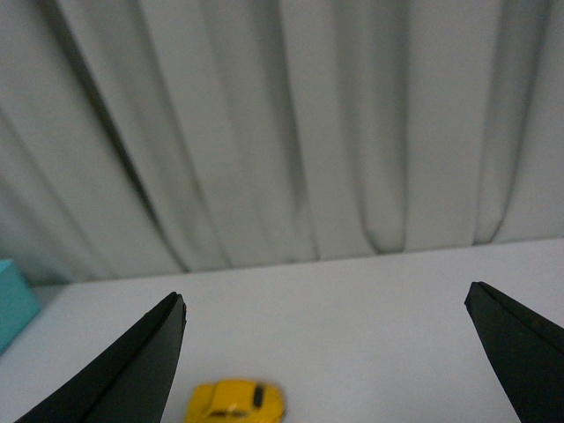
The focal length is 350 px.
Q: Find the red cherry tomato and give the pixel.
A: Not in frame
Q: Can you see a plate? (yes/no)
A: No
Q: Tell me how far into the scene the spot at pixel 178,80 sits, measured from the camera.
A: 15.0 inches
Q: Estimate the camera's range to the spot at pixel 312,159.
A: 16.5 inches
